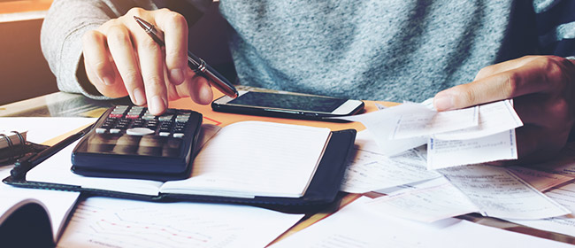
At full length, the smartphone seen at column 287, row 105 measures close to 15.1 cm.
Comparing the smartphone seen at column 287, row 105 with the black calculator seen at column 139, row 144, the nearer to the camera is the black calculator.
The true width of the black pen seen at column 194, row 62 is 1.2 cm.
